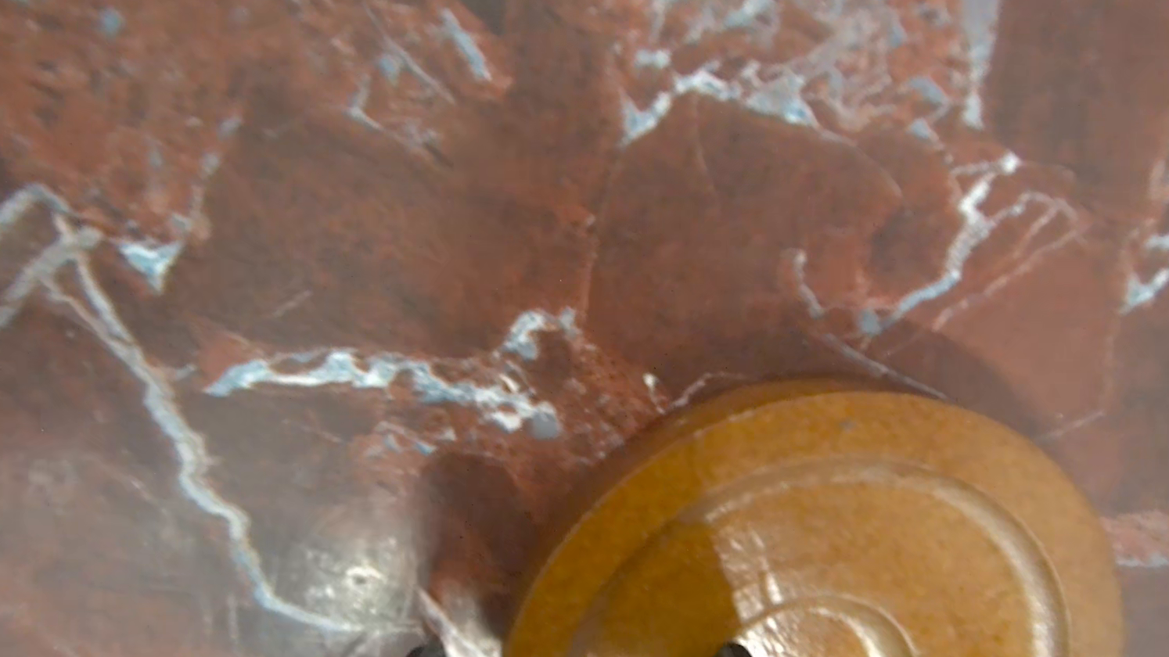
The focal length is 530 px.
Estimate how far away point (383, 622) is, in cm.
9.4
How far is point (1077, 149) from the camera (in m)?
0.083
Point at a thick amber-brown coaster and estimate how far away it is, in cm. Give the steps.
Location: (926, 558)
Edges: (517, 613), (1120, 613)
Size in pixels = 1120 - 517 = 603 px
Real size ~ 10.2 cm
Depth = focal length * real size / size in pixels = 530 * 10.2 / 603 = 9.0 cm
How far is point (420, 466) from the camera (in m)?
0.087
